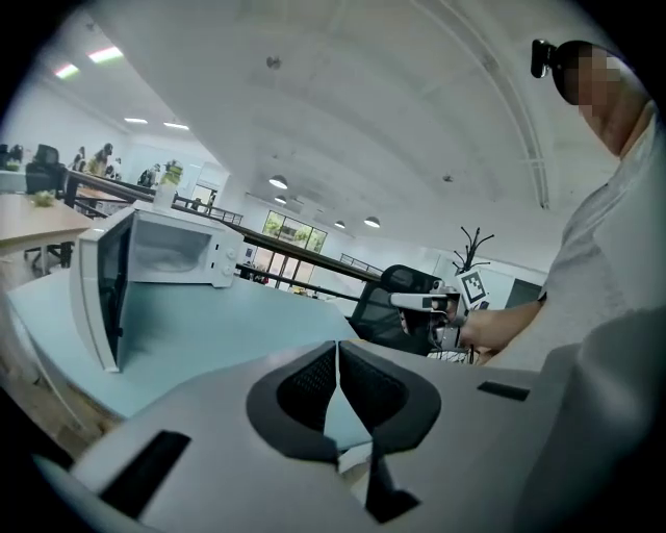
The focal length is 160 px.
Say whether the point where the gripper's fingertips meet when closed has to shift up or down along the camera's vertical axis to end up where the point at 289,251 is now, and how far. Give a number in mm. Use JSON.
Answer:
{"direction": "up", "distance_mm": 138}

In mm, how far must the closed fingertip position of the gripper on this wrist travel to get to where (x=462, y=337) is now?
273

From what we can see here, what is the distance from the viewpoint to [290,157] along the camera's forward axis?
421.2 centimetres

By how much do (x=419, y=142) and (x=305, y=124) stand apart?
2486 mm

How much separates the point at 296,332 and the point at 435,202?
5.080m

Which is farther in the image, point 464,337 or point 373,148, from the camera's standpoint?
point 373,148

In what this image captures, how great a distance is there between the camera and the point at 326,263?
3.472ft

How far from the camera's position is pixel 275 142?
3575 mm

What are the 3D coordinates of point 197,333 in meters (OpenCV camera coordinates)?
(-0.375, 0.187, 0.326)

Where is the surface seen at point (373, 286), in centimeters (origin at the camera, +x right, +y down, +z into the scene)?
(23.7, 13.7, 95.8)

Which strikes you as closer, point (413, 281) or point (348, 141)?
point (413, 281)

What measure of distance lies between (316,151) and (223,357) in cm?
474.8

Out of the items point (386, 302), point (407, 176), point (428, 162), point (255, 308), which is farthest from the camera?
point (407, 176)

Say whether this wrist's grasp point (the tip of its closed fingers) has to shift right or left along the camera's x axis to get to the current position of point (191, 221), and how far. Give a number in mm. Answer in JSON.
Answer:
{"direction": "left", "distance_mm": 521}

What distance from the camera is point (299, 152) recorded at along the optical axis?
3912 millimetres

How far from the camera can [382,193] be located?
4.715 m

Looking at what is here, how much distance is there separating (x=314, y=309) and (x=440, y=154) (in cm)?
365.1

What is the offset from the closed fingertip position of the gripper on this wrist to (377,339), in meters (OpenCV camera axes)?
(0.209, 0.334, 0.641)

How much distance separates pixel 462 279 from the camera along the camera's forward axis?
243 mm

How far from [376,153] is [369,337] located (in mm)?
3932

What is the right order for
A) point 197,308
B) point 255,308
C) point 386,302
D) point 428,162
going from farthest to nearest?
1. point 428,162
2. point 386,302
3. point 255,308
4. point 197,308

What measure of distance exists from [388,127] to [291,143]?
8.470 feet

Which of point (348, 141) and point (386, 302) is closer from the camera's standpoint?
point (386, 302)

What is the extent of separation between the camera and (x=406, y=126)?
215.6 centimetres

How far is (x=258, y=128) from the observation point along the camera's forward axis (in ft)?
10.152

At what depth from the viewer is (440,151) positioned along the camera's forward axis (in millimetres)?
2326

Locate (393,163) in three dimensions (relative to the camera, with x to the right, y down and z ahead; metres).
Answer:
(1.425, -2.451, 3.301)
